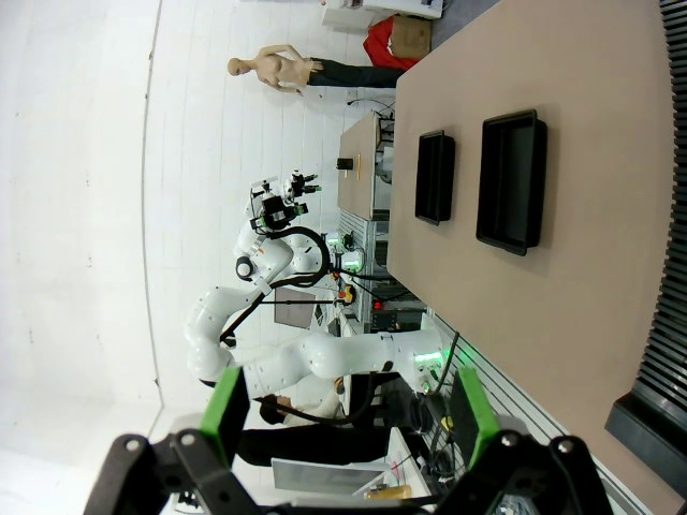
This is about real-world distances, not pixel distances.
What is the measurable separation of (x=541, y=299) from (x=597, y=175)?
7.17 inches

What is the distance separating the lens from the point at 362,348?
103.8cm

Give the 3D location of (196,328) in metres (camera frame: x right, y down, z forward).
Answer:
(-0.393, 0.164, 0.964)

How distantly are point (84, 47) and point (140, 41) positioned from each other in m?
0.585

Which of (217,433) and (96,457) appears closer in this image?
(217,433)

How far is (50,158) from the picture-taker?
2.667m

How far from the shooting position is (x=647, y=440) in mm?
224

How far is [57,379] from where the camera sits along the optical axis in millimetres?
2967

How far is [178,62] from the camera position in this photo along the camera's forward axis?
285.6 centimetres

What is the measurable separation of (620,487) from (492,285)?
39.3 centimetres

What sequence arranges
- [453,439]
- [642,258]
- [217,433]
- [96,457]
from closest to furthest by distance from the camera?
[217,433] → [642,258] → [453,439] → [96,457]

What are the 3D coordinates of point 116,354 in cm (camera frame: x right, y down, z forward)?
(-216.7, 82.9, 314.0)

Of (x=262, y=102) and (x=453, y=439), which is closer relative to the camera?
(x=453, y=439)

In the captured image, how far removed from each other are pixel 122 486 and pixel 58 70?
4056 mm

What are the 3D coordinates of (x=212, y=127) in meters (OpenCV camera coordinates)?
(-1.155, -1.221, 3.058)

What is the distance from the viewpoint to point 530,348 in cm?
48.0

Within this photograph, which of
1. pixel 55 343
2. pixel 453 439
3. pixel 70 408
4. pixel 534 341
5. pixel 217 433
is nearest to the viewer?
pixel 217 433

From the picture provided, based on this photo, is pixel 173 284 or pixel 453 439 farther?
pixel 173 284

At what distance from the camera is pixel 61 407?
2.658 m

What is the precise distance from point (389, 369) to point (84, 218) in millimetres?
3131

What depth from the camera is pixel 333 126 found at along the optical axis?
131.77 inches

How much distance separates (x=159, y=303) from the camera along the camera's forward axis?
3.192m

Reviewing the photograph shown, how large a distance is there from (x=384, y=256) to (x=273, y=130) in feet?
5.585
